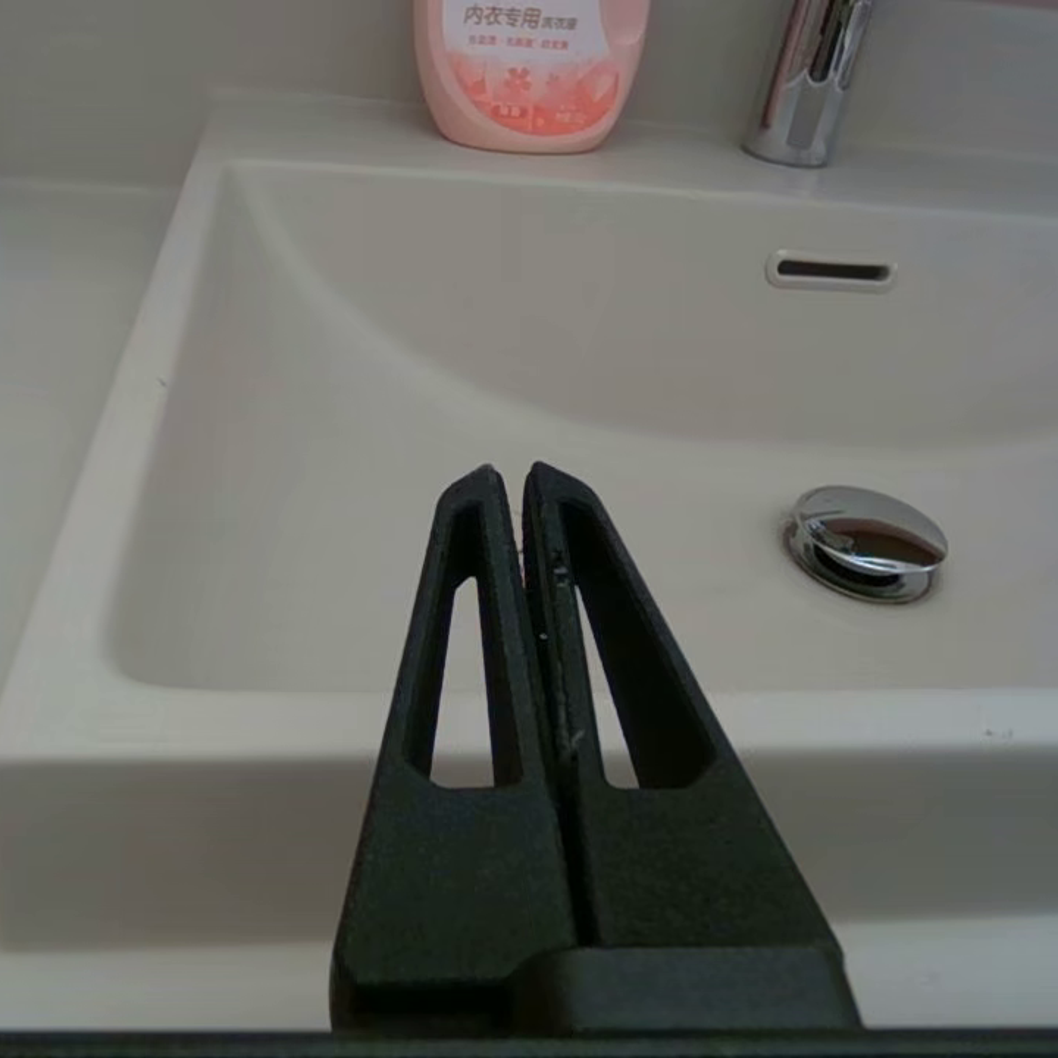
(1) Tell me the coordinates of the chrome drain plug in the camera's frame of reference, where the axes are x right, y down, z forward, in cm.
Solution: [18.9, -0.2, 41.3]
